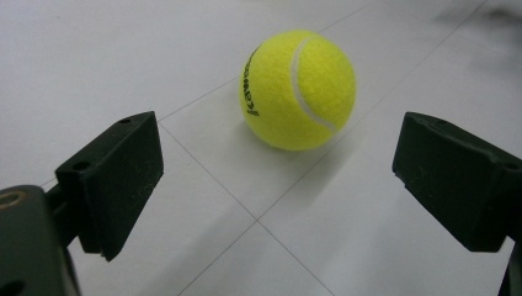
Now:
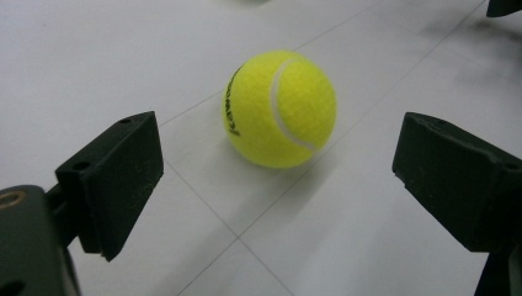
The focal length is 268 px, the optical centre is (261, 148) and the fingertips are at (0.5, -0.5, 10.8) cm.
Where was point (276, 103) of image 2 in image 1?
[297, 80]
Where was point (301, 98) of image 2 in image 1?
[321, 74]
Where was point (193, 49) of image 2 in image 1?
[206, 39]
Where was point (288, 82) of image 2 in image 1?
[309, 58]
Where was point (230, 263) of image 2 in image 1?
[250, 245]
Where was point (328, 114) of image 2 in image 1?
[348, 91]
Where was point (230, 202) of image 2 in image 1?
[248, 186]
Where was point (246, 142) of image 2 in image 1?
[266, 122]
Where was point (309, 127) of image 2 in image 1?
[330, 105]
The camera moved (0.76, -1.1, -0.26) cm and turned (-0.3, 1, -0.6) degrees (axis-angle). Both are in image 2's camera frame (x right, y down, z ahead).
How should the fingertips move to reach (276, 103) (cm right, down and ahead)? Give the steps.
Same point in image 1: (297, 80)
Lens distortion: small
Corrected for the turn = (297, 80) rotated by (0.3, -1, 0.6) degrees = (293, 79)
Parallax in y = 79 - 103 = -24 px
Pixels from centre = 79 - 148 = -69 px
Depth = (focal length × move down - pixels from centre × move ahead) / parallax = (268 × (-1.1) - (-69) × (-0.26)) / (-24) = (-294.8 - 17.94) / (-24) = -312.74 / (-24) = 13.0 cm
Right of the camera = (x - centre x) × depth / focal length = (276 - 261) × 13.0 / 268 = 0.7 cm
Down from the camera = (y - centre y) × depth / focal length = (103 - 148) × 13.0 / 268 = -2.2 cm
Offset = (right, down, depth) - fingertips = (0.7, -2.2, 13.0) - (0.5, -0.5, 10.8) = (0.2, -1.7, 2.2) cm
Would the fingertips close on that exact spot? no
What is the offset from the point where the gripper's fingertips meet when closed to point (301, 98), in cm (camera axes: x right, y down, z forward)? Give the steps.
Same point in image 1: (321, 74)
Lens distortion: small
Corrected for the turn = (321, 74) rotated by (0.3, -1, 0.6) degrees = (317, 73)
Parallax in y = 73 - 98 = -25 px
Pixels from centre = 73 - 148 = -75 px
Depth = (focal length × move down - pixels from centre × move ahead) / parallax = (268 × (-1.1) - (-75) × (-0.26)) / (-25) = (-294.8 - 19.5) / (-25) = -314.3 / (-25) = 12.6 cm
Right of the camera = (x - centre x) × depth / focal length = (301 - 261) × 12.6 / 268 = 1.9 cm
Down from the camera = (y - centre y) × depth / focal length = (98 - 148) × 12.6 / 268 = -2.4 cm
Offset = (right, down, depth) - fingertips = (1.9, -2.4, 12.6) - (0.5, -0.5, 10.8) = (1.4, -1.9, 1.8) cm
Would the fingertips close on that exact spot? no
